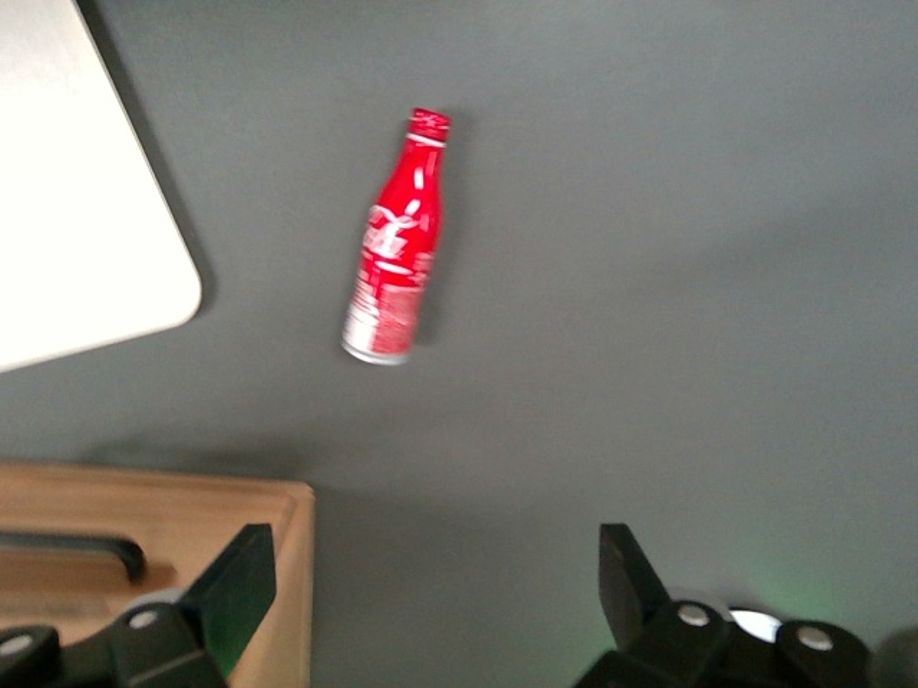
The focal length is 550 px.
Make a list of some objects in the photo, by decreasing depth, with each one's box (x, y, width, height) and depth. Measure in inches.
1. wooden box: [0, 463, 314, 225]; 17.4 in
2. white board: [0, 0, 201, 371]; 16.7 in
3. red coca-cola bottle: [343, 109, 106, 257]; 15.2 in

